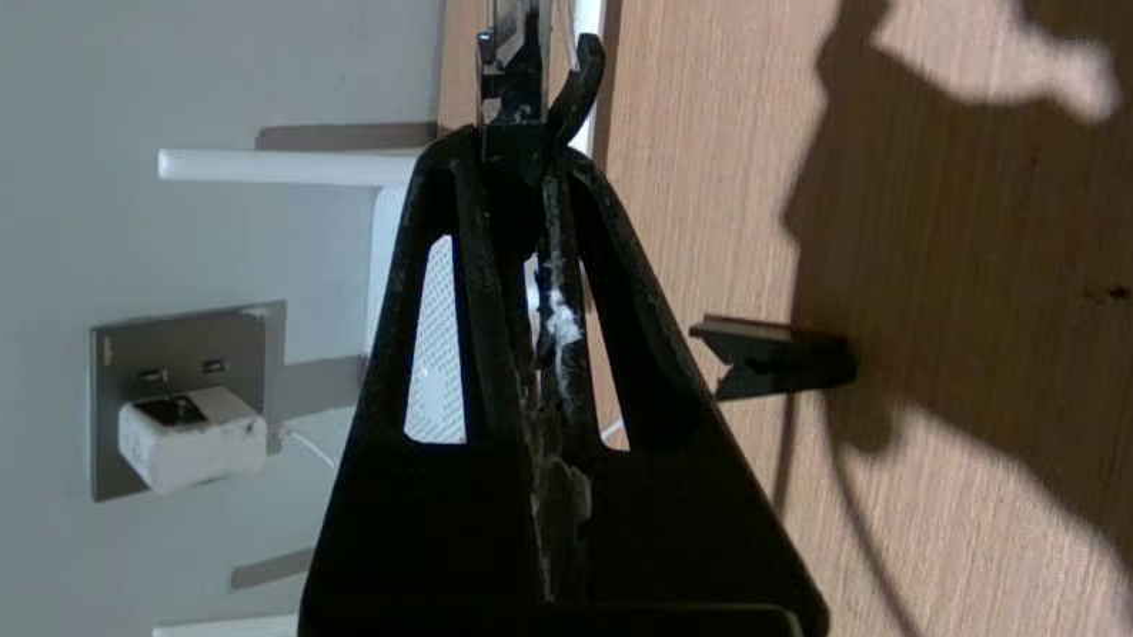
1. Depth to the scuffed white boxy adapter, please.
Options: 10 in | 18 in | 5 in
18 in
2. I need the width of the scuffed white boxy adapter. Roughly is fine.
2 in.
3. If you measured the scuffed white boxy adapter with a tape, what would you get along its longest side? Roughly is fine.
3 in.
